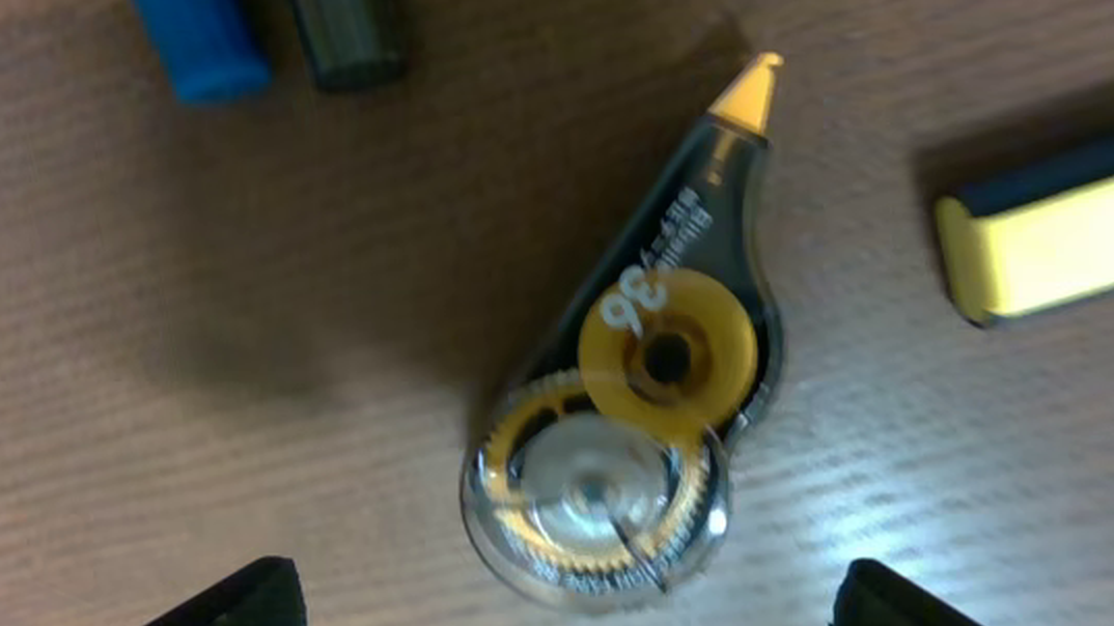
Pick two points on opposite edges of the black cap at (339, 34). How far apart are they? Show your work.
Real span ≈ 1.4 cm
Opposite edges: (301, 40), (400, 25)
Span in the image = sqrt((400 - 301)^2 + (40 - 25)^2) = 100 px
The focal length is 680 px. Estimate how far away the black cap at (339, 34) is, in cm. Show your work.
Distance = focal length * real span / span in the image = 680 * 1.4 / 100 = 9.5 cm
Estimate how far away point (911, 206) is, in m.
0.11
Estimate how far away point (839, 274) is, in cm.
11.8
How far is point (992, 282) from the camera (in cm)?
10.2
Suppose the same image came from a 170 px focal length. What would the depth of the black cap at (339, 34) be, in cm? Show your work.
Distance = focal length * real span / span in the image = 170 * 1.4 / 100 = 2.4 cm
